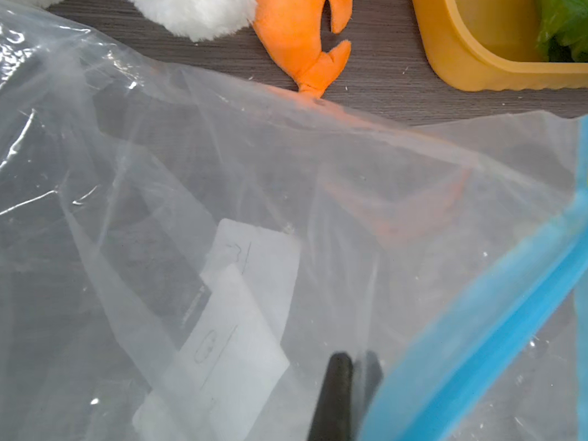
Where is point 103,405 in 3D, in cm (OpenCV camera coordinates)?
(-10.4, 9.4, 24.2)

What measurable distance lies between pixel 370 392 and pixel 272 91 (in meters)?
0.23

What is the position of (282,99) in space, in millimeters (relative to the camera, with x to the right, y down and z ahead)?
(-8, -87, 276)

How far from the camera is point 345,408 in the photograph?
3.10 inches

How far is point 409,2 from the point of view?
0.31m

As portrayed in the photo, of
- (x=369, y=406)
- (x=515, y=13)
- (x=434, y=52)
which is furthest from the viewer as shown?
(x=515, y=13)

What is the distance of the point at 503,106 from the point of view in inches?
12.23

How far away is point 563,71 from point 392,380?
0.918ft

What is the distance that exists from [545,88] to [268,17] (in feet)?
0.90

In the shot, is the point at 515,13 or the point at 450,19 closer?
the point at 450,19

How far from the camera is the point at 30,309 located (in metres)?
0.24

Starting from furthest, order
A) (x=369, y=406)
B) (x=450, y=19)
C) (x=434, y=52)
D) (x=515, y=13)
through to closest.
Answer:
(x=515, y=13) → (x=434, y=52) → (x=450, y=19) → (x=369, y=406)

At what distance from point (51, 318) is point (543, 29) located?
39.7cm

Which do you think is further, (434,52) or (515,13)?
(515,13)

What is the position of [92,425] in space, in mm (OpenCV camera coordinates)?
(-108, 103, 241)

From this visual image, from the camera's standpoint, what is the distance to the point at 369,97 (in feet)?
0.95

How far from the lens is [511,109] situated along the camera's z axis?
0.31 metres

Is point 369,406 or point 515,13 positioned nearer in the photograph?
point 369,406

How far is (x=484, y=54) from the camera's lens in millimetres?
231

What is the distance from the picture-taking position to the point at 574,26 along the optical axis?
0.863ft

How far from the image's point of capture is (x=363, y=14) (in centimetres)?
29.9

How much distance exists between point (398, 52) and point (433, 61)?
0.03m

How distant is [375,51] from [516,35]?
150mm
